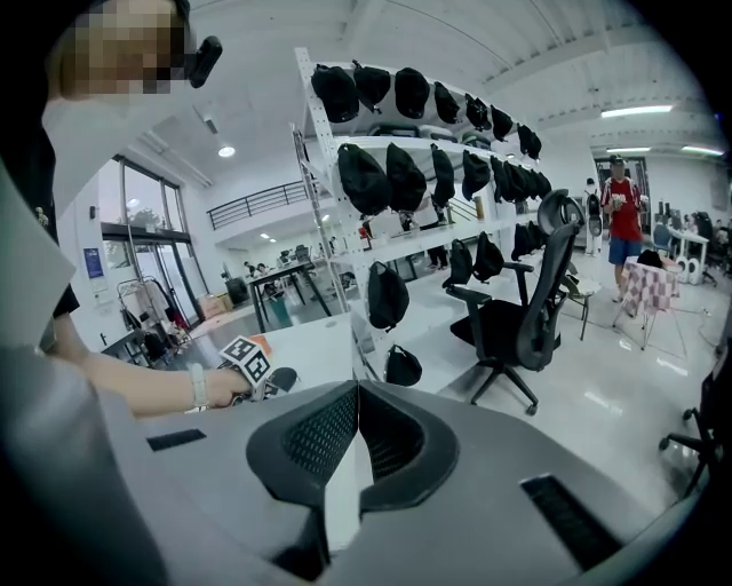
Along the camera's viewing axis, the spot at pixel 403,255 is 65 centimeters out.
The real-world distance between the spot at pixel 323,373 and the spot at pixel 403,255 is approximately 50 centimeters.
The depth of the spot at pixel 259,195 is 430 centimeters.
The distance of the spot at pixel 259,195 from the spot at pixel 440,300 is about 571 centimeters.
The camera is separated from the spot at pixel 440,300 by 92 centimeters.
The z-distance from the camera to the spot at pixel 323,373 is 48 centimeters.
From the camera's viewpoint, the farther of the spot at pixel 511,386 and the spot at pixel 291,308 is the spot at pixel 291,308.
